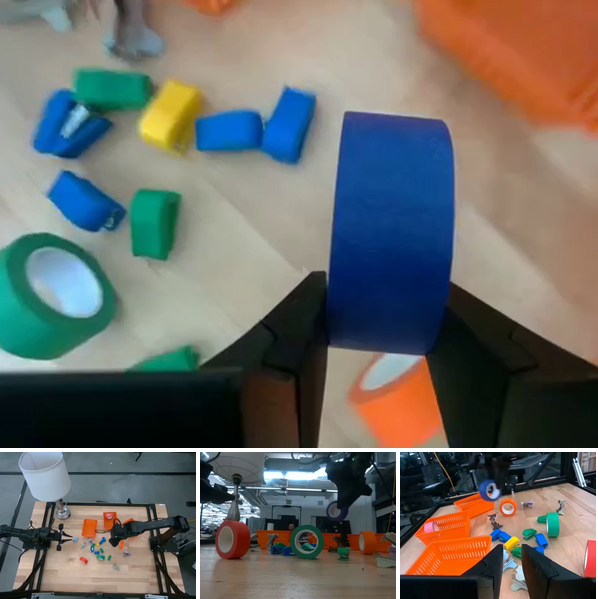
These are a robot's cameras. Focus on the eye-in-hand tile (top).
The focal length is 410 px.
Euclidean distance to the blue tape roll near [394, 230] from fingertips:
34 mm
